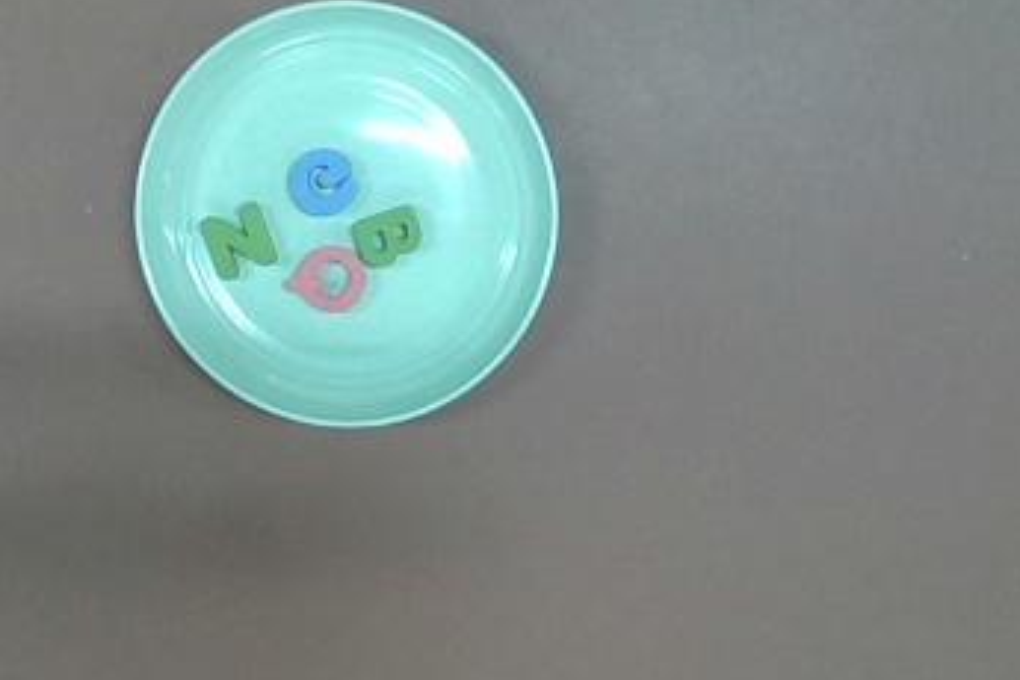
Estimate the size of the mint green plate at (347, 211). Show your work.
Actual size ≈ 19.7 cm
Edge pixels: (347, 1), (347, 424)
Apparent size = 424 − 1 = 423 px
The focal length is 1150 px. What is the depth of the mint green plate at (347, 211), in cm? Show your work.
Depth = focal length × actual size / apparent size = 1150 × 19.7 / 423 = 53.6 cm
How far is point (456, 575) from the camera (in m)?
0.593
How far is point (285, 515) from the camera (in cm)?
58.8
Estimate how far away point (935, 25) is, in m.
0.540
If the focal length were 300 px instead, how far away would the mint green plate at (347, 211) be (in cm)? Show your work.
Depth = focal length × actual size / apparent size = 300 × 19.7 / 423 = 14.0 cm
